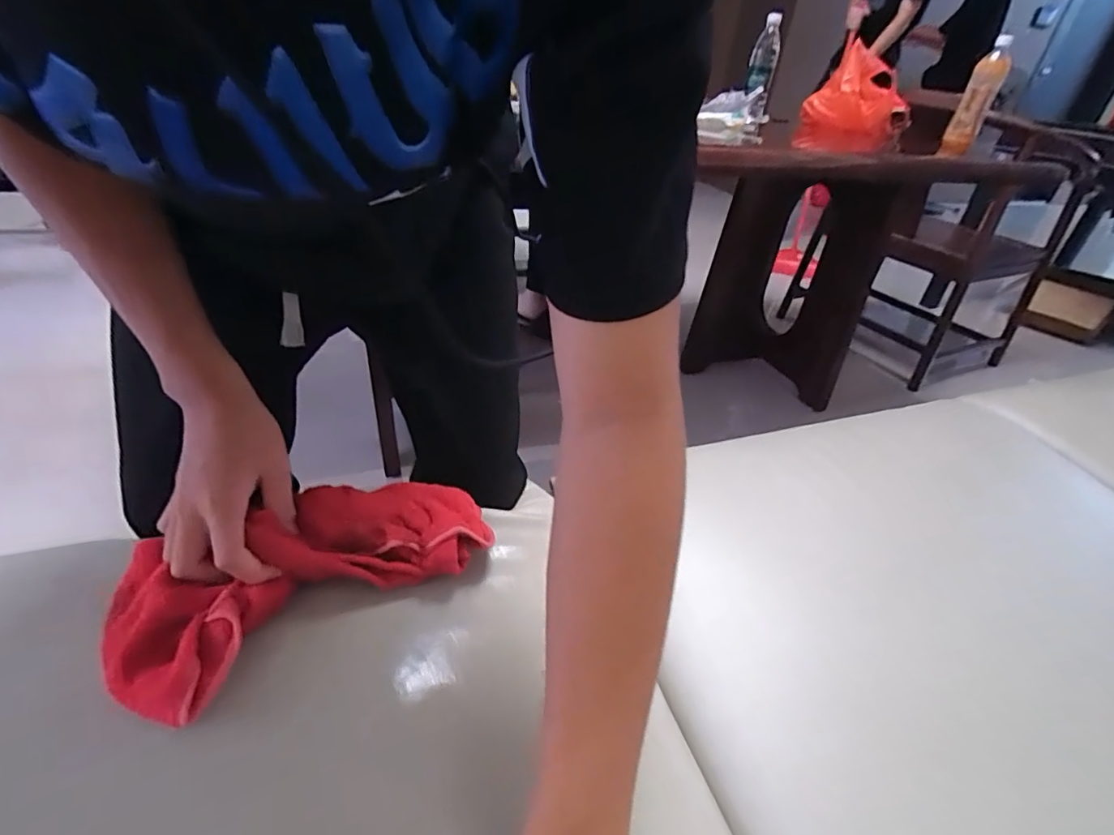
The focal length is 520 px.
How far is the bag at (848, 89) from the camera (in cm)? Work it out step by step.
Opposite edges: (799, 111), (908, 111)
Real size ≈ 28.4 cm
Size in the image = 908 - 799 = 109 px
Distance = focal length × real size / size in the image = 520 × 28.4 / 109 = 135.5 cm
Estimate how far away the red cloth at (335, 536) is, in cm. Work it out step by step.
Opposite edges: (106, 691), (463, 492)
Real size ≈ 31.4 cm
Size in the image = √((463 - 106)² + (691 - 492)²) = 409 px
Distance = focal length × real size / size in the image = 520 × 31.4 / 409 = 39.9 cm
